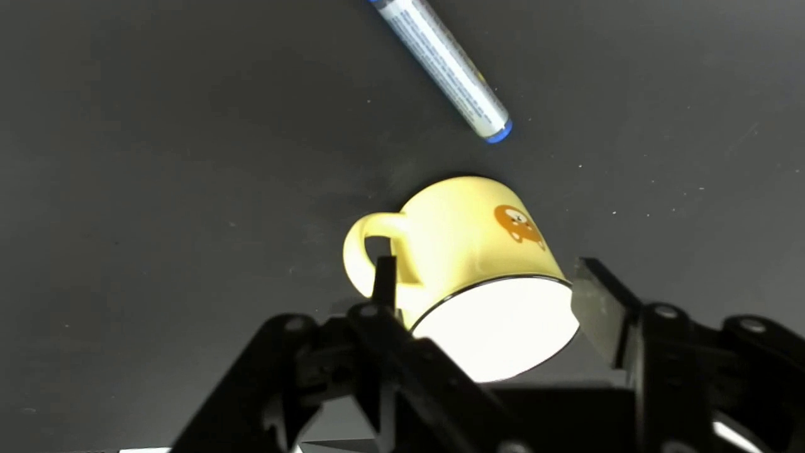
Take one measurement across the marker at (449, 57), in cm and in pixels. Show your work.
True span ≈ 2.0 cm
Opposite edges: (429, 75), (462, 47)
Apparent span = √((462 - 429)² + (75 - 47)²) = 43 px
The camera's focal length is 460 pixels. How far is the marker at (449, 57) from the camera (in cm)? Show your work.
Depth = focal length × true span / apparent span = 460 × 2.0 / 43 = 21.4 cm
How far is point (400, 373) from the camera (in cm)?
9.1
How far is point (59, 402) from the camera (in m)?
0.368
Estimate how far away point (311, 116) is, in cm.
23.6
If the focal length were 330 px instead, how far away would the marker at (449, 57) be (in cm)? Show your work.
Depth = focal length × true span / apparent span = 330 × 2.0 / 43 = 15.3 cm
